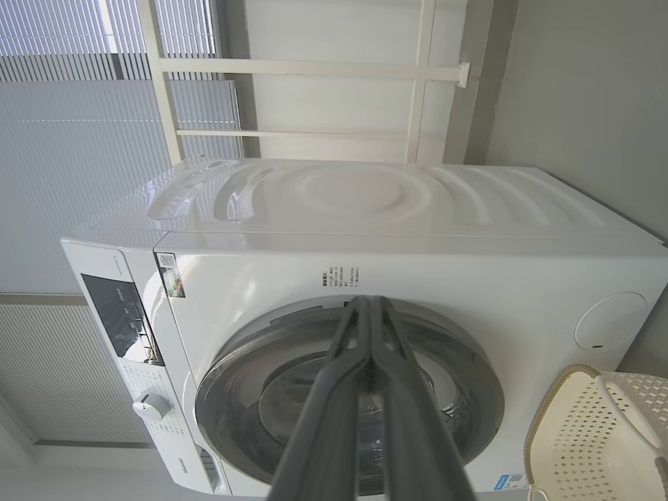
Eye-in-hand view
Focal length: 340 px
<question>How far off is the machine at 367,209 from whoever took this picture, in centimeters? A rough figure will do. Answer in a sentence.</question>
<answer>From the viewpoint of this photo, the machine at 367,209 is 50 cm away.</answer>
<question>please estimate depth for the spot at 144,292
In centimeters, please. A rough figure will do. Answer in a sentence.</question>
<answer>The depth of the spot at 144,292 is 44 cm.</answer>
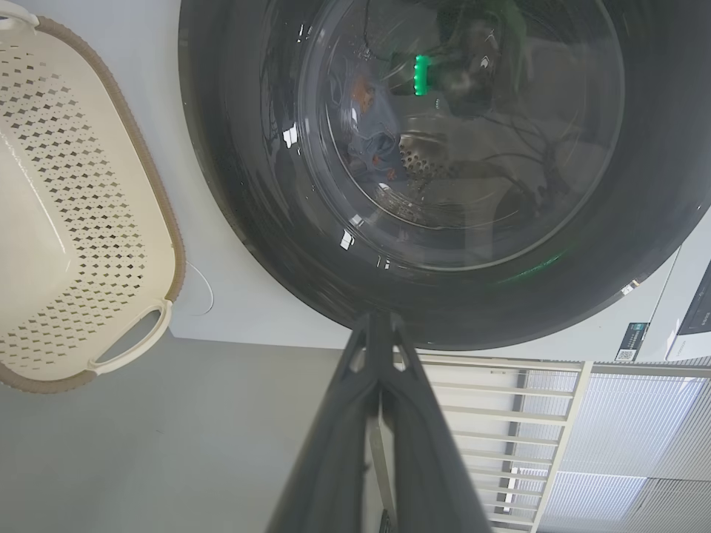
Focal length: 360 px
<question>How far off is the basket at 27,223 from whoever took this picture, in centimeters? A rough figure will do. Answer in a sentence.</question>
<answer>From the viewpoint of this photo, the basket at 27,223 is 41 cm away.</answer>
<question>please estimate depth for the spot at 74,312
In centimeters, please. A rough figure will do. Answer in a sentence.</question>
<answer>The depth of the spot at 74,312 is 42 cm.</answer>
